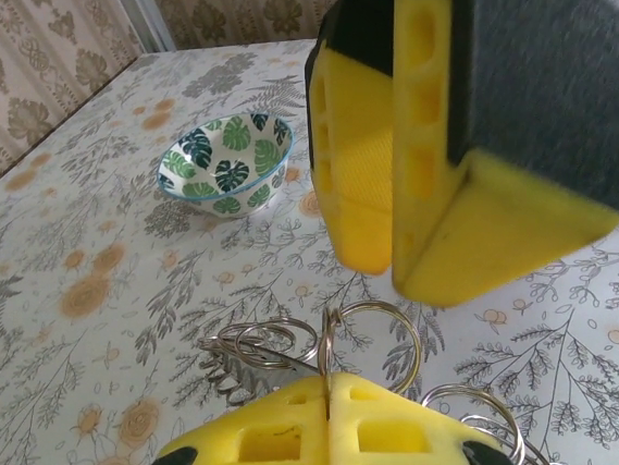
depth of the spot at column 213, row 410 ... 268 millimetres
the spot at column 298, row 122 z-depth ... 483 millimetres
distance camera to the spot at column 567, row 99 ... 64 millimetres
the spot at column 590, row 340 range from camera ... 242 millimetres
